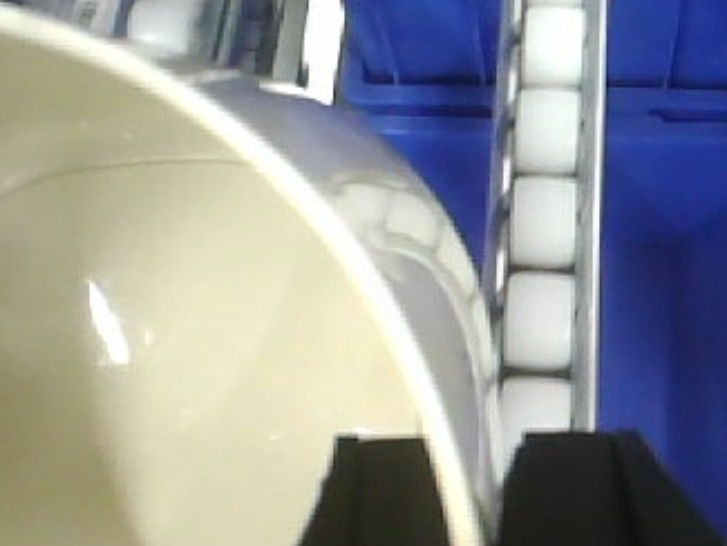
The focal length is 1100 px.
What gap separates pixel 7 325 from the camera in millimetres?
182

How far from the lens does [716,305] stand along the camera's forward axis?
0.872m

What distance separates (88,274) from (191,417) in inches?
1.10

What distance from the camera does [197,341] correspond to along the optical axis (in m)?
0.182

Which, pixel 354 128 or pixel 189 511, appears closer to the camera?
pixel 354 128

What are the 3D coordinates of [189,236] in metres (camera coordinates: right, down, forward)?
(-0.027, -0.006, 0.177)

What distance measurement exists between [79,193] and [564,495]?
0.101 metres

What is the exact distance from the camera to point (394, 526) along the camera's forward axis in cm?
9.9

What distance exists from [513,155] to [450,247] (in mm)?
258

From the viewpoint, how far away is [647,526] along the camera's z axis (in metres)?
0.094

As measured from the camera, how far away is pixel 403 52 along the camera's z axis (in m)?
0.816

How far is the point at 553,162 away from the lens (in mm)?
381

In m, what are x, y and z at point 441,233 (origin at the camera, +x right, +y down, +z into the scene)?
(0.009, -0.005, 0.131)

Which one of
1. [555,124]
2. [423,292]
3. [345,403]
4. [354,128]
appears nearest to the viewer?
[423,292]

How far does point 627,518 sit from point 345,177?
4.2 centimetres

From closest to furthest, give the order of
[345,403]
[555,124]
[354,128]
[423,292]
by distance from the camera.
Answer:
[423,292], [354,128], [345,403], [555,124]

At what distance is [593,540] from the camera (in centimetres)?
9.7

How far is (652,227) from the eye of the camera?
887 millimetres

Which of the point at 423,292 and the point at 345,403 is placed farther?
the point at 345,403

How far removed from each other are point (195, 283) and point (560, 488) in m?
0.089

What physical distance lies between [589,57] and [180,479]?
0.260 meters

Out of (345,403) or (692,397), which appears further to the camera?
(692,397)

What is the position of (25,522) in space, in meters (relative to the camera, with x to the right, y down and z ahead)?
(-0.053, 0.039, 0.187)
